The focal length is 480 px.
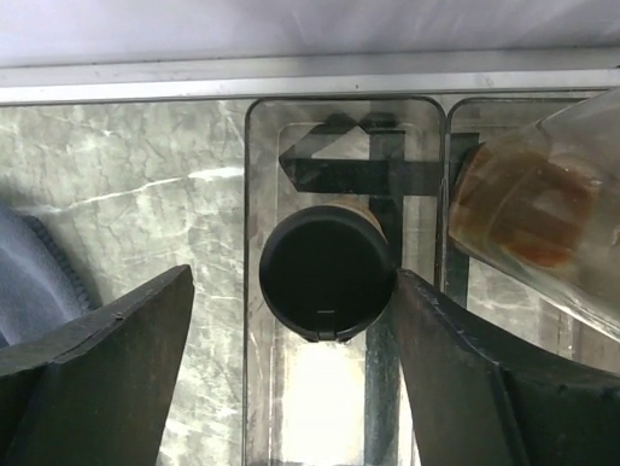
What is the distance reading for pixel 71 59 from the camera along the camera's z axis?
26.5 centimetres

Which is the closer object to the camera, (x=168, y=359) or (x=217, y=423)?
(x=168, y=359)

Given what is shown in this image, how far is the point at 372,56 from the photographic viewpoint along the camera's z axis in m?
0.258

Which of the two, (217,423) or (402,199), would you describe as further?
(217,423)

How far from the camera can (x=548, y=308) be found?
0.780 feet

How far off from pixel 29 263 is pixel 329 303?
189 mm

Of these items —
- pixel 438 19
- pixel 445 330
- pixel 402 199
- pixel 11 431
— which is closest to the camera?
pixel 11 431

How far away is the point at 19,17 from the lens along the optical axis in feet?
0.704

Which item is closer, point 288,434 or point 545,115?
point 545,115

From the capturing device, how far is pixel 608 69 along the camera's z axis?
24.6cm

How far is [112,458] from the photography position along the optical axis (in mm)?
93

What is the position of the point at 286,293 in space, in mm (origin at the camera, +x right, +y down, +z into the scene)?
(-7, 18, 141)

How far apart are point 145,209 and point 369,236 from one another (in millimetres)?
163

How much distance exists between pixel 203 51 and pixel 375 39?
0.308ft

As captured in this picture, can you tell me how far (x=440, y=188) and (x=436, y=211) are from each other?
12 millimetres

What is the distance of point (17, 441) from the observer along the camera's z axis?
0.063 meters

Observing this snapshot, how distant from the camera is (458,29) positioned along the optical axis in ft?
0.749

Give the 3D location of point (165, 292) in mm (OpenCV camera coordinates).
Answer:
(-38, 16, 124)

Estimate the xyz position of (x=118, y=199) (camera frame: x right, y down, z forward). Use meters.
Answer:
(-0.106, -0.018, 0.260)

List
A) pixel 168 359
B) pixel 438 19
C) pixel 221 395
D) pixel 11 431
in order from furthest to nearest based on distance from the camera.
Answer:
pixel 221 395 > pixel 438 19 > pixel 168 359 > pixel 11 431

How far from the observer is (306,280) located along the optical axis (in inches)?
5.50

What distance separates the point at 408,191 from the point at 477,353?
6.53 inches

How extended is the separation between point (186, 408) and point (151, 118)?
0.528ft
